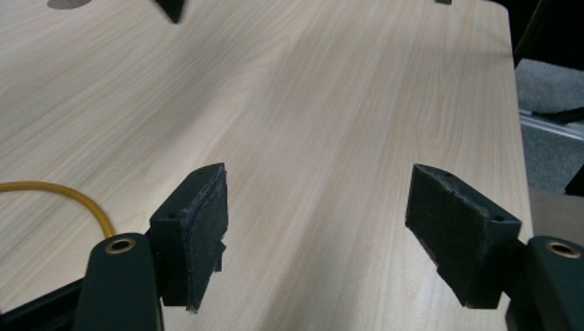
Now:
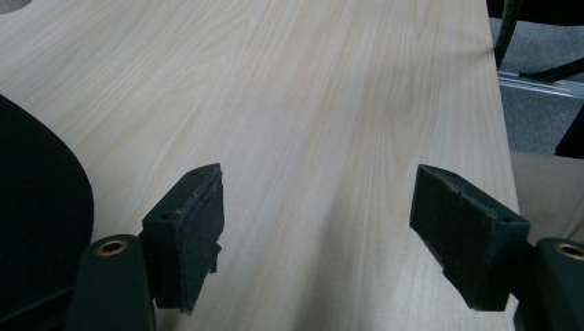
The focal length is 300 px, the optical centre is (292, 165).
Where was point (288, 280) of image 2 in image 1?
[320, 276]
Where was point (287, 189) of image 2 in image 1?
[321, 195]
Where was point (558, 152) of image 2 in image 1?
[568, 191]
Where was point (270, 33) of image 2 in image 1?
[310, 52]
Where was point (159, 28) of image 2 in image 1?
[207, 36]
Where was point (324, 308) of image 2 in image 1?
[351, 304]
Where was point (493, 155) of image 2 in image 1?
[512, 184]
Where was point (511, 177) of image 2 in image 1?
[528, 206]
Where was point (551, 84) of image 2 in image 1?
[563, 126]
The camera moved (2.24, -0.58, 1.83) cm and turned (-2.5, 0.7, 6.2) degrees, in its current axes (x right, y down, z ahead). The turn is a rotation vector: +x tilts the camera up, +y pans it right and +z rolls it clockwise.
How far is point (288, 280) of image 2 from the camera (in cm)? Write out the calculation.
Same point in image 1: (320, 276)
Lens distortion: small
Corrected for the turn = (320, 276) rotated by (2.5, -0.7, -6.2) degrees = (327, 258)
Disparity in x = 327 - 288 = 39 px
Pixels from centre = 327 - 292 = 35 px
Depth = (focal length * move right - pixels from centre * move ahead) / disparity = (300 * 2.24 - 35 * 1.83) / 39 = (672 - 64.05) / 39 = 607.95 / 39 = 15.6 cm
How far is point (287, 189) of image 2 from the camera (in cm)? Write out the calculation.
Same point in image 1: (321, 195)
Lens distortion: small
Corrected for the turn = (321, 195) rotated by (2.5, -0.7, -6.2) degrees = (320, 179)
Disparity in x = 320 - 287 = 33 px
Pixels from centre = 320 - 292 = 28 px
Depth = (focal length * move right - pixels from centre * move ahead) / disparity = (300 * 2.24 - 28 * 1.83) / 33 = (672 - 51.24) / 33 = 620.76 / 33 = 18.8 cm
